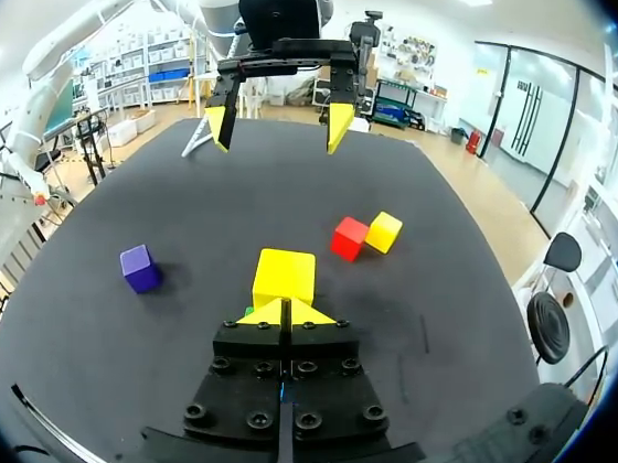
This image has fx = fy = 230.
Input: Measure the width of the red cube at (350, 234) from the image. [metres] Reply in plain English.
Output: Edge to edge, the red cube at (350, 234) spans 0.031 m.
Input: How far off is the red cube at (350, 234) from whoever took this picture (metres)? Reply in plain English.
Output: The depth of the red cube at (350, 234) is 0.235 m.
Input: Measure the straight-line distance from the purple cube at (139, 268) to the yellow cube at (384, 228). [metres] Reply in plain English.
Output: The vector from the purple cube at (139, 268) to the yellow cube at (384, 228) has a length of 0.251 m.
